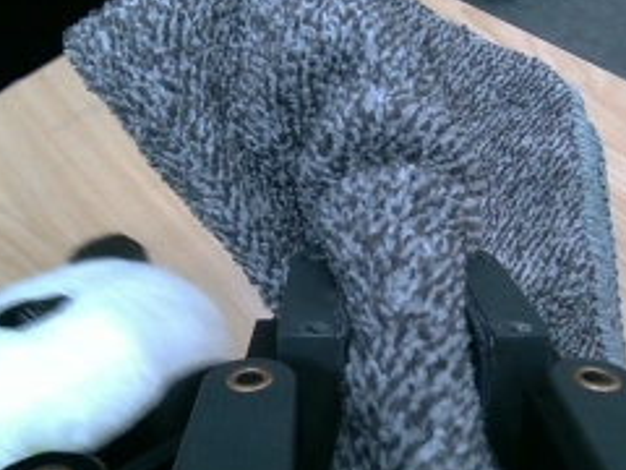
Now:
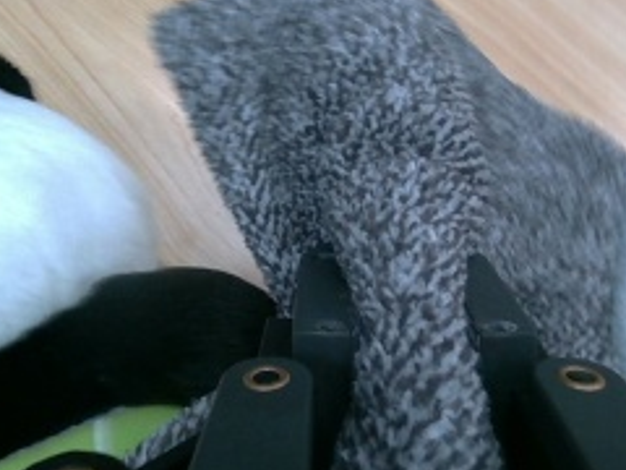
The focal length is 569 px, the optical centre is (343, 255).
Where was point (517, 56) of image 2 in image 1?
hidden
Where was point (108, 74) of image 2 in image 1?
hidden
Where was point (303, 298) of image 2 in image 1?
on the gripper
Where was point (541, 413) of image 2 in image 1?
on the gripper
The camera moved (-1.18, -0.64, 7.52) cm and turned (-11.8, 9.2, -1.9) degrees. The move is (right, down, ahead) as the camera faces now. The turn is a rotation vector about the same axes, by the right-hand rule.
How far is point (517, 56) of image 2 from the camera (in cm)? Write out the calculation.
Match in image 1: hidden, so can't triangulate
Depth by eye ~ 25.3 cm
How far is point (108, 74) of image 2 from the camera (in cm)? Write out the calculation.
Match in image 1: hidden, so can't triangulate
Depth by eye ~ 23.7 cm
